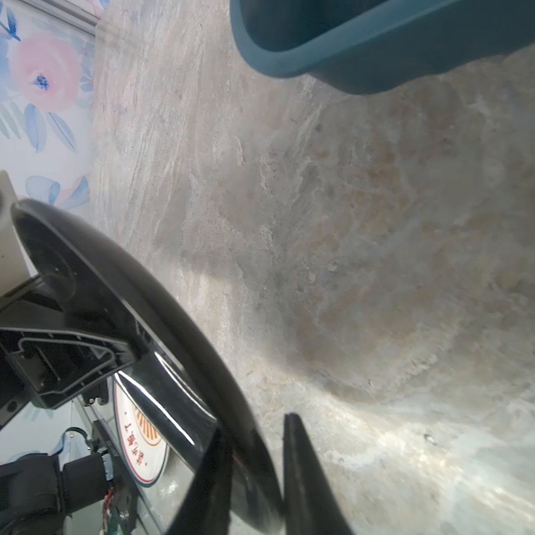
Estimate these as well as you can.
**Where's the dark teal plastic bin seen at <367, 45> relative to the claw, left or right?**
Right.

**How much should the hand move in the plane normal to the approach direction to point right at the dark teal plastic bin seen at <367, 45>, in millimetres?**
34mm to the right; 104mm up.

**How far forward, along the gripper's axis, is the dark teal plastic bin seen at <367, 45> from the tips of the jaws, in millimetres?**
50mm.

